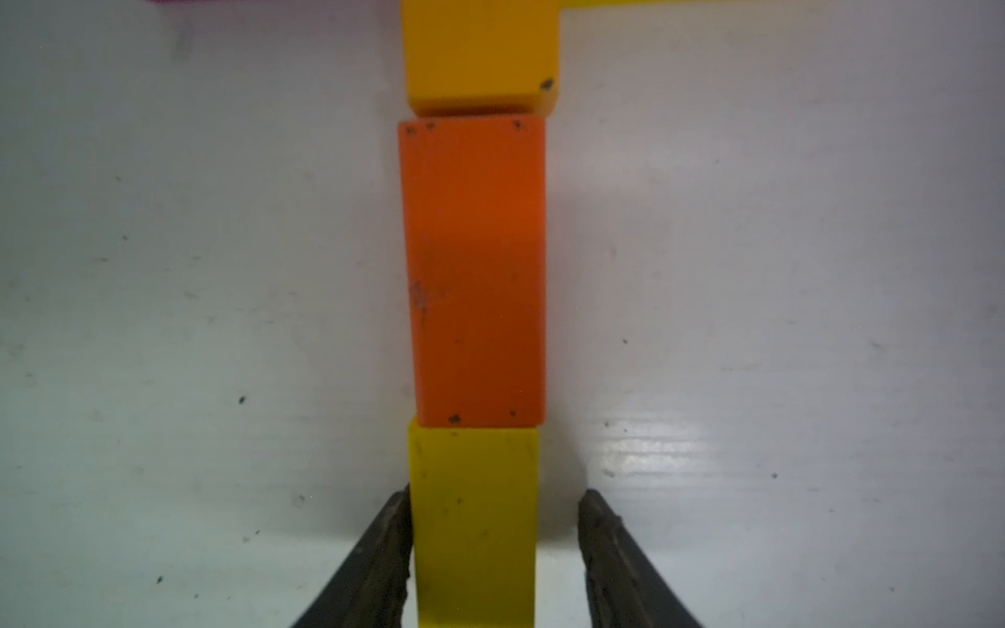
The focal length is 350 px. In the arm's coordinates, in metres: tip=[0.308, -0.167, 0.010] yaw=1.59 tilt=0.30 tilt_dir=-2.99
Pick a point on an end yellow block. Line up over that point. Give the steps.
End yellow block: pixel (475, 522)
Where the gripper would land: (497, 508)
Offset right in the picture ≈ -0.005 m
Offset up in the picture ≈ 0.004 m
Picture right, in the arm's axes = (cos(yaw), sin(yaw)) = (cos(1.59), sin(1.59)) = (-0.019, 1.000)
Picture up, in the arm's axes = (-sin(yaw), cos(yaw)) = (-1.000, -0.019)
Move = offset right × picture right + offset up × picture up = -0.005 × (-0.019, 1.000) + 0.004 × (-1.000, -0.019) = (-0.004, -0.005) m
Goal = tip + move = (0.308, -0.167) + (-0.004, -0.005) = (0.304, -0.172) m
Distance to move = √((-0.004)² + (-0.005)²) = 0.006 m
Lined up already (within 0.02 m)? 0.006 < 0.02, so yes
